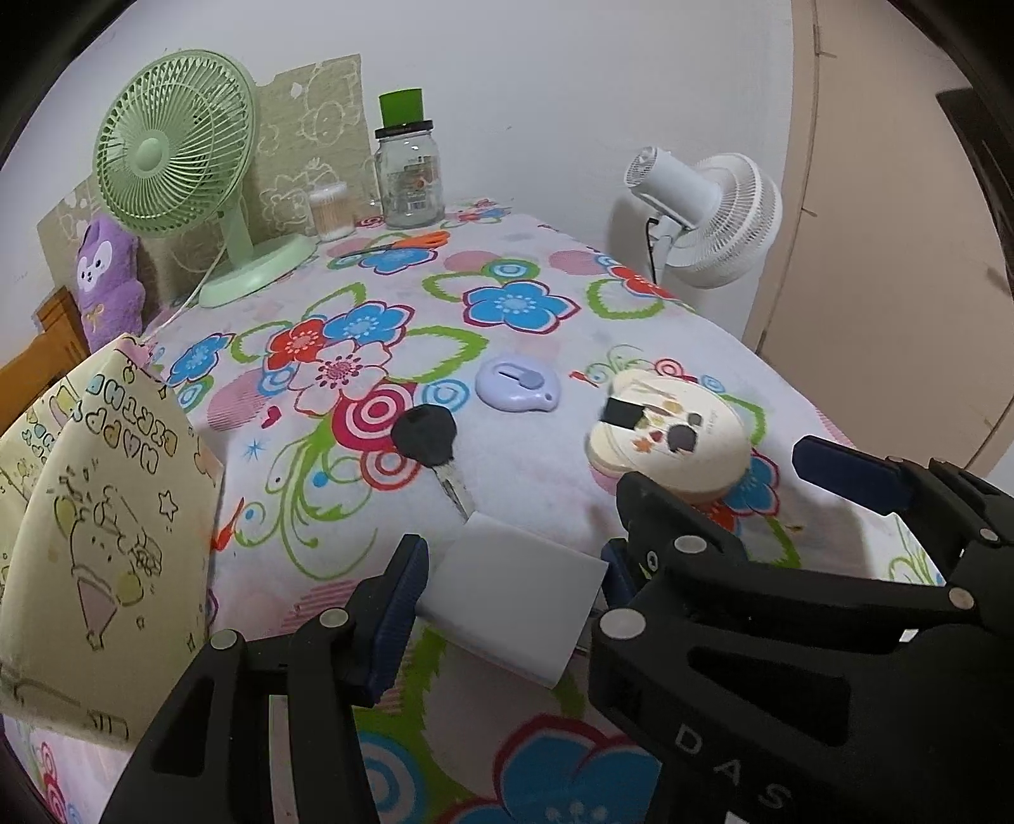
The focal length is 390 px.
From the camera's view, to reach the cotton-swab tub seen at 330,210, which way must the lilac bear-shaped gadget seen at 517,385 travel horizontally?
left
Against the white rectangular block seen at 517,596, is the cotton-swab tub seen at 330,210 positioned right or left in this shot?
left
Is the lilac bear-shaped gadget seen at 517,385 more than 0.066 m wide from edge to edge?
no
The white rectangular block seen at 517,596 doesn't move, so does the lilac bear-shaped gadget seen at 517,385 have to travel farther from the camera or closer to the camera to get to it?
closer
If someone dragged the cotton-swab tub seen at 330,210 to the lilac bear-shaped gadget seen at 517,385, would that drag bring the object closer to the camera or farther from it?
closer
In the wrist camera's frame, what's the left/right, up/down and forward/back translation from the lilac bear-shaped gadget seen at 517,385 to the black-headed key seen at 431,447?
0.040 m left, 0.031 m down, 0.016 m back
